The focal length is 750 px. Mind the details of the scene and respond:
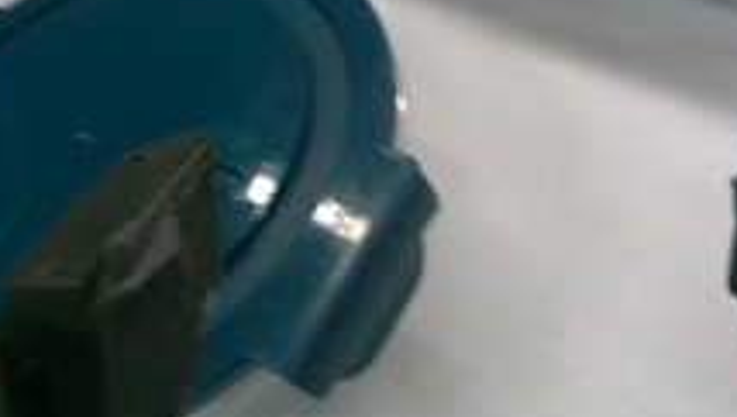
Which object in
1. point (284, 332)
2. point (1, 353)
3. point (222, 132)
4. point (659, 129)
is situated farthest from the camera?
point (659, 129)

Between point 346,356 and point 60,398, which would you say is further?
point 346,356

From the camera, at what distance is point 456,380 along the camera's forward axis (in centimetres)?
20.2

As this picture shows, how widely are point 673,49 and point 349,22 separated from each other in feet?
0.39

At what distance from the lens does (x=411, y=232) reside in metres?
0.15

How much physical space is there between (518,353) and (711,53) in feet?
0.38

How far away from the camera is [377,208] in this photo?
144 mm

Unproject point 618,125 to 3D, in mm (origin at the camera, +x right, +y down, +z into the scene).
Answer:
(77, -26, 226)

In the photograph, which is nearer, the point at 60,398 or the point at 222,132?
the point at 60,398

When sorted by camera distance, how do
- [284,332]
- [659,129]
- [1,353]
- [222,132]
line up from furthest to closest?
[659,129] → [222,132] → [284,332] → [1,353]

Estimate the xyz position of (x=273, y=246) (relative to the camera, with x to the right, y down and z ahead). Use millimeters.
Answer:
(-18, 7, 147)

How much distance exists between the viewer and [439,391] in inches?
7.93

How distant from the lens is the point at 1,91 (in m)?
0.20

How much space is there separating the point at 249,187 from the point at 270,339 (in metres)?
0.04

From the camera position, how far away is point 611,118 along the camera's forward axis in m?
0.23

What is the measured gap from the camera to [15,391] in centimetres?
7.0

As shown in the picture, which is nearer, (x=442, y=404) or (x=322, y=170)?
(x=322, y=170)

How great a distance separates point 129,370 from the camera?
2.97 inches

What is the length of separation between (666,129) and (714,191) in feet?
0.08

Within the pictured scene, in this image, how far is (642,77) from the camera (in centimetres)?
23.2

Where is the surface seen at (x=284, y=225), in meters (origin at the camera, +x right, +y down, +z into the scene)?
(-0.016, 0.003, 0.149)

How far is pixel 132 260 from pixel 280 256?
0.225ft

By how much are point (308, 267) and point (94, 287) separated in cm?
7.3
